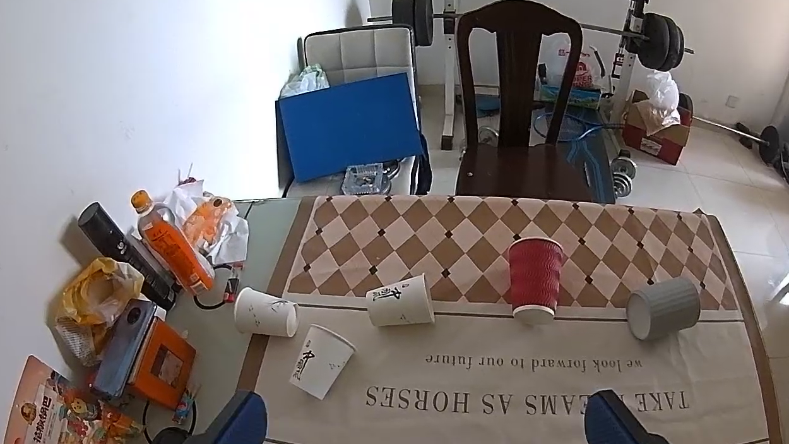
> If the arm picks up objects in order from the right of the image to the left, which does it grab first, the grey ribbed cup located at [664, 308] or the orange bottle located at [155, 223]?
the grey ribbed cup
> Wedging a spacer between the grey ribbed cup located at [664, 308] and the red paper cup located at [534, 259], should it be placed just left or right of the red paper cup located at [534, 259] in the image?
right
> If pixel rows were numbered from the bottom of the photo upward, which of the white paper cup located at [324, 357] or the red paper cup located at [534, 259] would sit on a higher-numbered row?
the red paper cup
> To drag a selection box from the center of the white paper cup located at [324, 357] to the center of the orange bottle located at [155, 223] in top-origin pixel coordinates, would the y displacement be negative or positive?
negative
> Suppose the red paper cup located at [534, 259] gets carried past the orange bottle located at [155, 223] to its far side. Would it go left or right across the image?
left
